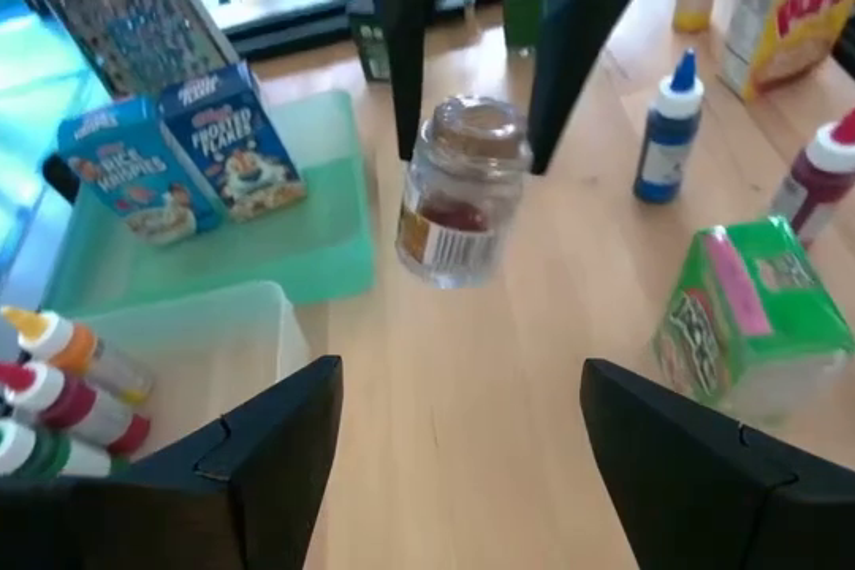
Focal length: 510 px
If the two were slid sideways, each keeping its distance from the camera, until they overlapped in the picture, which of the cork stopper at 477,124 or the orange-capped bottle at 62,342 would be on top?
the cork stopper
If the gripper closed right now aiming at the red-capped bottle at 828,165, on which side of the gripper, from the camera's view, would the red-capped bottle at 828,165 be left behind, left or right?
right
If a sensor reports each object's distance from the lens in meters, which reading would be higher, the red-capped bottle at 828,165 or the cork stopper?
the red-capped bottle
If the picture were reflected across its vertical centre line, is the cork stopper then to the left or right of the orange-capped bottle at 62,342?
left
If this photo were rotated 90 degrees counterclockwise, would the cork stopper end up below or above the red-capped bottle at 828,165?
below
Which gripper side, left or right, should face the orange-capped bottle at 62,342 for a sideways push, as the camera sees it?
left
